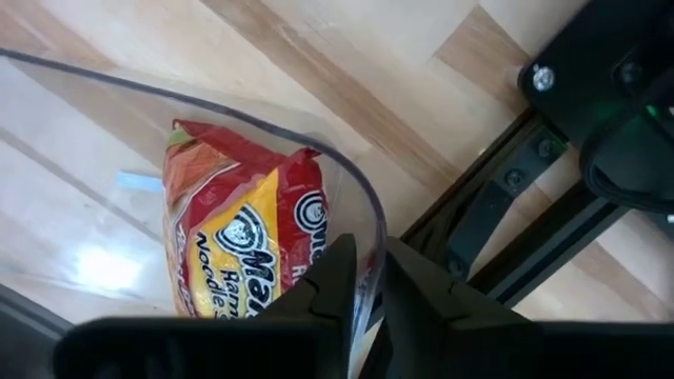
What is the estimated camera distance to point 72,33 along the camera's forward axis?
6.98 inches

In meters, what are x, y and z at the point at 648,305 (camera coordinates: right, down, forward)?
(0.204, 0.075, 0.224)

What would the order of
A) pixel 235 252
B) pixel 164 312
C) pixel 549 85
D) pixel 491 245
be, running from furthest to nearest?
pixel 164 312 > pixel 491 245 > pixel 549 85 > pixel 235 252

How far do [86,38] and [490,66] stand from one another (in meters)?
0.212

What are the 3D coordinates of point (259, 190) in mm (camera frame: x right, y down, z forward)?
(-29, -1, 129)

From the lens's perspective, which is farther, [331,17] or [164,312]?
[164,312]

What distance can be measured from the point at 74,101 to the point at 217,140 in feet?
0.298

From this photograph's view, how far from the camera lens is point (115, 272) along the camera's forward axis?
22.6 cm

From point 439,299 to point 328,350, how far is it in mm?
31

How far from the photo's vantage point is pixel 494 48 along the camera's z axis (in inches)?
6.91

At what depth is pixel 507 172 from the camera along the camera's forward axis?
17.0 centimetres

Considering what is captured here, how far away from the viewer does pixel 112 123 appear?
0.631 feet

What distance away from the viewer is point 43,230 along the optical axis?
216 mm

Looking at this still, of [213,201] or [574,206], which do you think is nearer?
[213,201]

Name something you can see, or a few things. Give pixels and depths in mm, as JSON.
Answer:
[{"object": "black metal frame rail", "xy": [495, 215], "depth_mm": 171}]

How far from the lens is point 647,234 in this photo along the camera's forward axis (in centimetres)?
20.7

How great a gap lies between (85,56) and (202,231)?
0.126m

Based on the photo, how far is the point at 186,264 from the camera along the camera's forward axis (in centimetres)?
14.8
